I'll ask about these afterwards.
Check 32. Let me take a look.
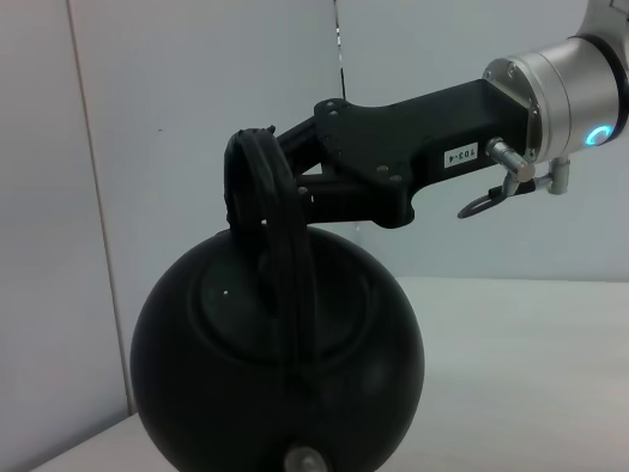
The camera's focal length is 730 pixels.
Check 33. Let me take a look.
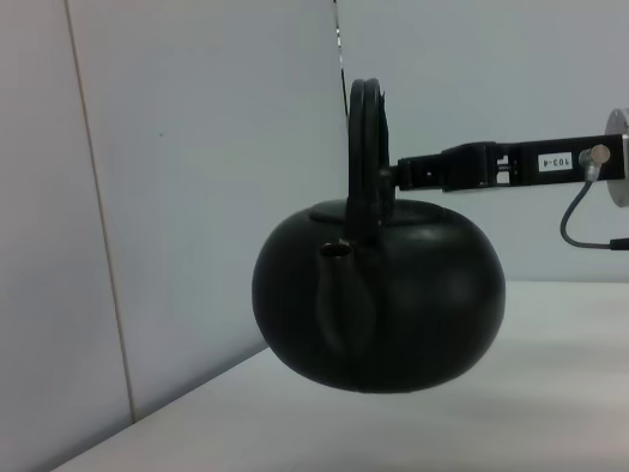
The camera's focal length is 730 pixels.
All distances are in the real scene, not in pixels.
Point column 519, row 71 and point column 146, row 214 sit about 42 cm from each other.
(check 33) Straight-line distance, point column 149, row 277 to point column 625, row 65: 50 cm.
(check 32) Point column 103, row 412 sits 55 cm from the camera.
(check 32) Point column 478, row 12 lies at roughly 78 cm from the camera.
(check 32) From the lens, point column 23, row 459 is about 49 cm away.
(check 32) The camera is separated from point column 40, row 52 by 50 cm.
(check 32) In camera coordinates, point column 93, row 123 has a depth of 54 cm.
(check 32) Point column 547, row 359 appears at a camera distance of 57 cm.
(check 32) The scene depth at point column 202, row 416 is 25 cm.
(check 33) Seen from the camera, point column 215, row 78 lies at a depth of 66 cm.
